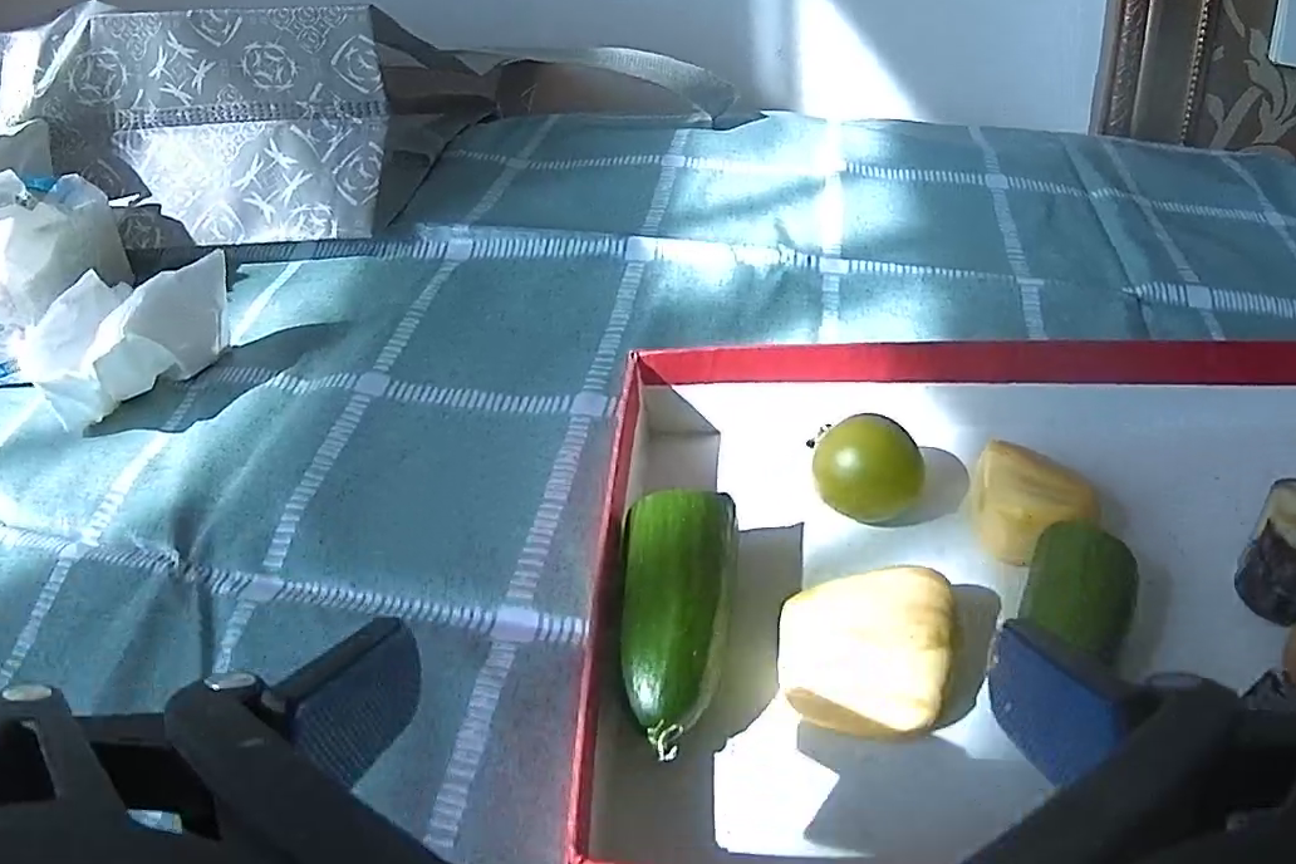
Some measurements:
[INFO] deeper of the cucumber at <675, 530> and the red-rimmed shallow box: The red-rimmed shallow box
[INFO] the cucumber at <675, 530> width, estimated: 2.8 cm
